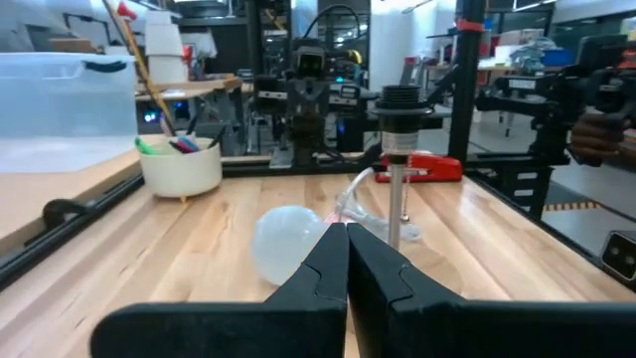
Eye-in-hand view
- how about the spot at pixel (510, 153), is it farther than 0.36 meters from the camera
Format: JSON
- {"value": true}
